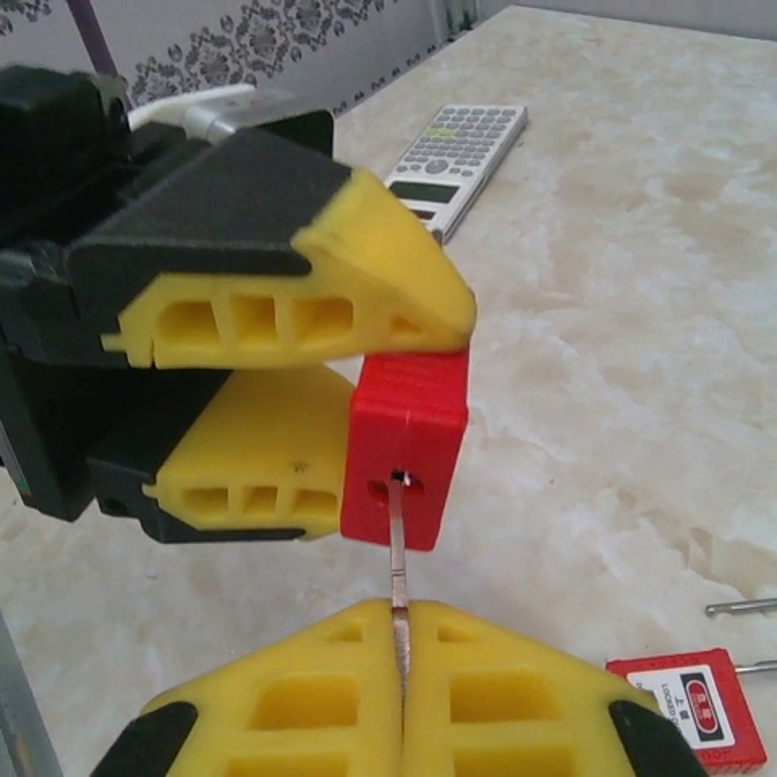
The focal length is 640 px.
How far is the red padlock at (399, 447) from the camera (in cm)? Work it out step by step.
Actual span ≈ 1.9 cm
Edge pixels: (349, 443), (459, 452)
Span in pixels = √((459 - 349)² + (452 - 443)²) = 110 px
Distance from the camera = focal length · actual span / span in pixels = 640 · 1.9 / 110 = 11.1 cm
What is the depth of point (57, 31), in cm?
52.3
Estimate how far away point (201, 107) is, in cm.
17.2
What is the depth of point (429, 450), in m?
0.11
